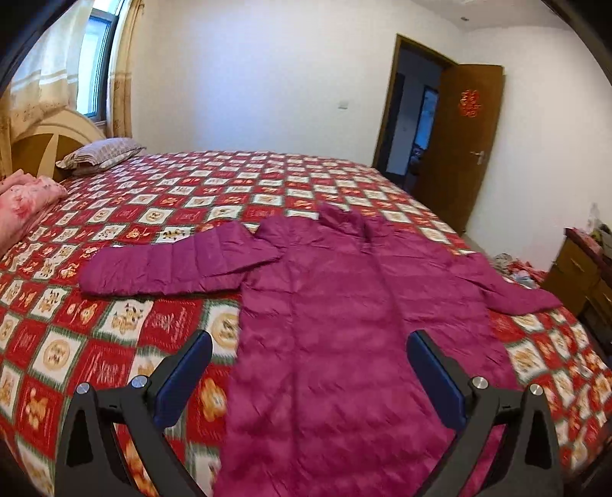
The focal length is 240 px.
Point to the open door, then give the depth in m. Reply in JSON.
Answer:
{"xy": [455, 145], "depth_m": 1.816}

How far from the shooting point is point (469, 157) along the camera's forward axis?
1.678m

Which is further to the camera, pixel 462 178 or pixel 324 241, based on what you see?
pixel 462 178

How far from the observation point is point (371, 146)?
2.055 m

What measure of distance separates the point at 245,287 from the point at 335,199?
18.74 inches

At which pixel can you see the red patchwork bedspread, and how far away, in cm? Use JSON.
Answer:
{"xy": [153, 199], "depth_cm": 53.8}

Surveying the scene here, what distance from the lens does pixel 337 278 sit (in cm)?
34.9

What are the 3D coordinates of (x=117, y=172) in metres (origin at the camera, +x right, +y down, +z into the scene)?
(-0.881, -0.415, 0.762)

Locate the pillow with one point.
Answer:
(101, 153)

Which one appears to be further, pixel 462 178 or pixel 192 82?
pixel 462 178

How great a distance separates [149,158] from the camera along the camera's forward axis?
1006mm

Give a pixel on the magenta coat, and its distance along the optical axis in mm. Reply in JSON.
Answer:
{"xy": [344, 325], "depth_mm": 274}

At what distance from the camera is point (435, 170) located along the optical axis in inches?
85.52

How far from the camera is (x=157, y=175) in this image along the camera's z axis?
729 mm

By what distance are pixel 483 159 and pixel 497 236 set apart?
2.285ft

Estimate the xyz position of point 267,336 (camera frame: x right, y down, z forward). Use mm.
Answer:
(-45, 79, 244)

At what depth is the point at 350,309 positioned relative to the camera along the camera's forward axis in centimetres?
29.7

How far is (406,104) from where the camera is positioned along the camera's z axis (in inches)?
115.18

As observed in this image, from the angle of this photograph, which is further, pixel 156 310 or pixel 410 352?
pixel 156 310

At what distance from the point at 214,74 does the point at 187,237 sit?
1917 millimetres

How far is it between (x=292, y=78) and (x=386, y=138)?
7.158 ft
